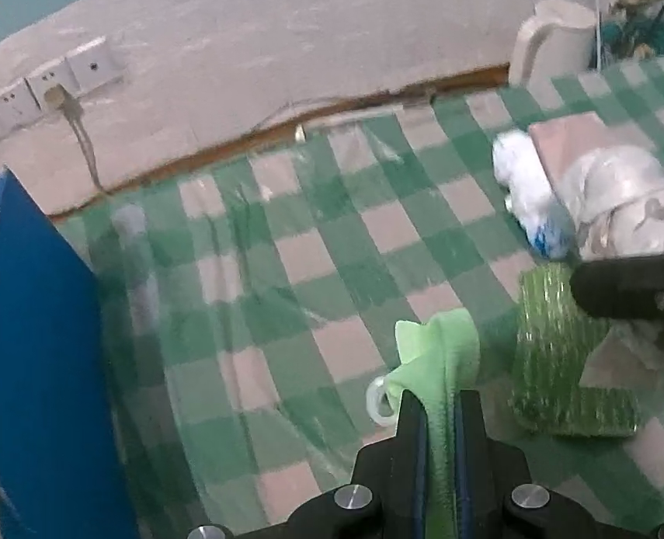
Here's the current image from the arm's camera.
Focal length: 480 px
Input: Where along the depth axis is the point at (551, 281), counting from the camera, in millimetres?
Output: About 265 mm.
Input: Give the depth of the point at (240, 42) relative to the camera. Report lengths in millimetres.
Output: About 760 mm.
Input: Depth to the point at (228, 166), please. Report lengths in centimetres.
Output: About 33.3 cm.
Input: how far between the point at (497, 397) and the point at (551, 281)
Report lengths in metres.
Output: About 0.080 m.
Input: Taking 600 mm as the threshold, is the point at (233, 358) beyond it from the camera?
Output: No.
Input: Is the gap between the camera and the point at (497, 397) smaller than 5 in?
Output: No.
